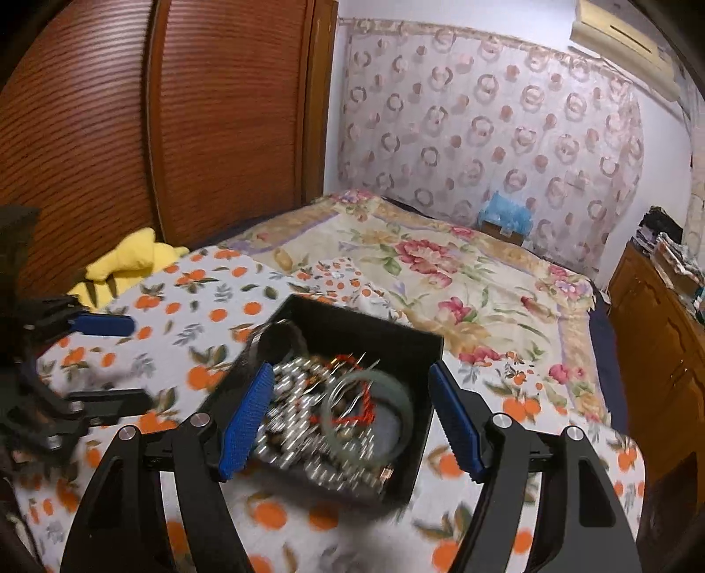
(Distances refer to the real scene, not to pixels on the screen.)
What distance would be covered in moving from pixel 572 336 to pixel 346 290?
77.4cm

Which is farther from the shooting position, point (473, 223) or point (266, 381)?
point (473, 223)

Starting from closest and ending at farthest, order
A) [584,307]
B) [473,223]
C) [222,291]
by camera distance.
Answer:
1. [222,291]
2. [584,307]
3. [473,223]

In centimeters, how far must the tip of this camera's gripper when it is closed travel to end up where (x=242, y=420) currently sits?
6.3

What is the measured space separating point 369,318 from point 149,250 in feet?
1.951

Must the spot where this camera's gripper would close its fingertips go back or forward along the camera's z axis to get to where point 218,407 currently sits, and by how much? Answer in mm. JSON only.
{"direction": "back", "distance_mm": 49}

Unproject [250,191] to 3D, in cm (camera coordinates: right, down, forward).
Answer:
(-41.6, -43.6, 100.2)

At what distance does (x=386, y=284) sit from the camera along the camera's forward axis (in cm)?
81.1

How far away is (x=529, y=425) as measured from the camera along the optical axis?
18.3 centimetres

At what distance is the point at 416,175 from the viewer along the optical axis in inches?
71.98

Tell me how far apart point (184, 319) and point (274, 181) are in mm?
1004

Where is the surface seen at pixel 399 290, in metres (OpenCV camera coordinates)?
(0.142, -0.022, 0.798)

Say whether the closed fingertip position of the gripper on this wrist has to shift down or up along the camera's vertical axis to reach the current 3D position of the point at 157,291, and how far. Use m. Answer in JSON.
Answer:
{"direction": "up", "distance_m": 0.045}

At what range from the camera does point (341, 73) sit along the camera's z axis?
1.606 metres

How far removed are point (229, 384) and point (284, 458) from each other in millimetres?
59

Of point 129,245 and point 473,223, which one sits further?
point 473,223

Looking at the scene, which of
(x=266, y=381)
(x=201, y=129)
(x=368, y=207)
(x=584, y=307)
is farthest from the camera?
(x=368, y=207)

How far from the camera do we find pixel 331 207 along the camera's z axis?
1197 mm

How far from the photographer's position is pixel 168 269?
336 millimetres

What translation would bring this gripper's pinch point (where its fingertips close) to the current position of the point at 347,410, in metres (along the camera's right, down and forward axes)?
(-0.004, 0.044, 0.052)

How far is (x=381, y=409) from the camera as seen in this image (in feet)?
0.663

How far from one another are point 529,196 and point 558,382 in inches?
57.99

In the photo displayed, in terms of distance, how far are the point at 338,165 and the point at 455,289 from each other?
173.5 centimetres

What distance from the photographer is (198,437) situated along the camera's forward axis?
0.209 feet

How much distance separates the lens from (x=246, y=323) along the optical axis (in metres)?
0.268

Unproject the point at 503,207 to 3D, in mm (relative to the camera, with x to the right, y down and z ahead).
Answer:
(1041, -614, 1577)

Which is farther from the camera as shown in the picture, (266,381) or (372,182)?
(372,182)
